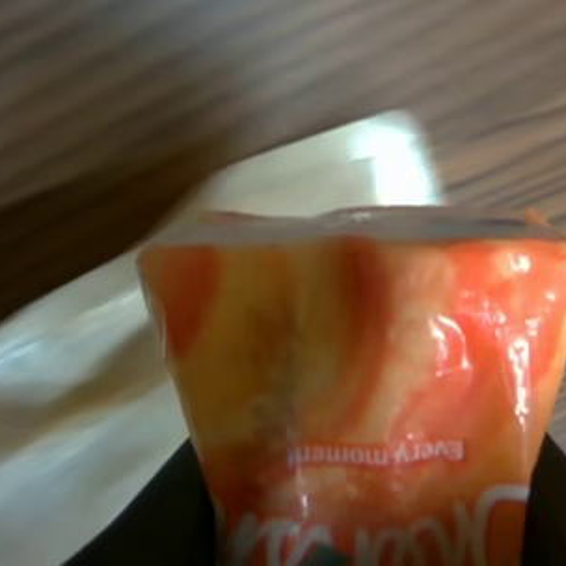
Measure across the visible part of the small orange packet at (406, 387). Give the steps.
True span ~ 4.3 cm
Edge pixels: (177, 387), (557, 387)
Apparent span = 557 - 177 = 380 px
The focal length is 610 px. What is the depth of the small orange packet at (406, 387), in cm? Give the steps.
Distance = focal length * true span / apparent span = 610 * 4.3 / 380 = 6.9 cm
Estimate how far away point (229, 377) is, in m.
0.07
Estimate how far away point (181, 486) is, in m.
0.07
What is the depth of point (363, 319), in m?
0.06
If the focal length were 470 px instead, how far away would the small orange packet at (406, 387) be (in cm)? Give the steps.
Distance = focal length * true span / apparent span = 470 * 4.3 / 380 = 5.3 cm
